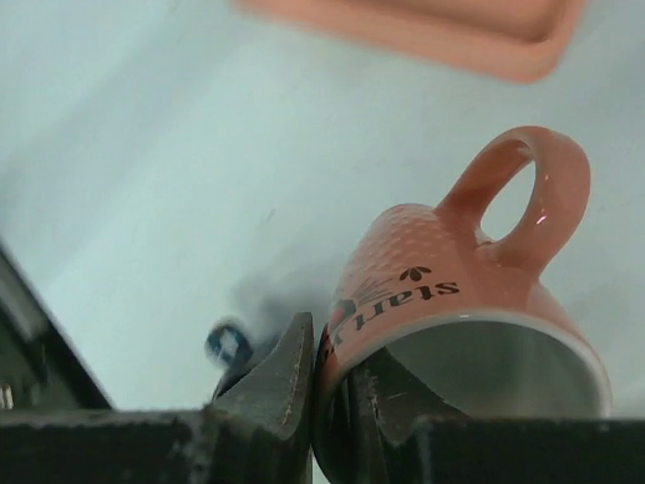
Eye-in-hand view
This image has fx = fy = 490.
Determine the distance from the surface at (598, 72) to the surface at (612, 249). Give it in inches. 4.4 in
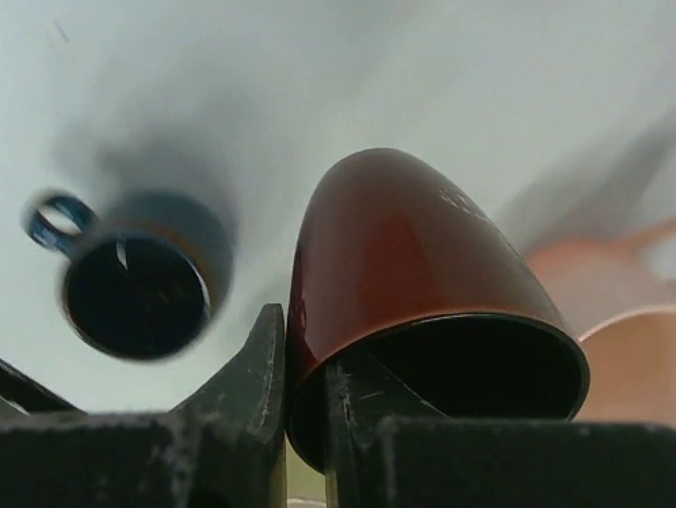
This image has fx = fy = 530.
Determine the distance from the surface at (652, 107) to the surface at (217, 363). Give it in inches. 11.5 in
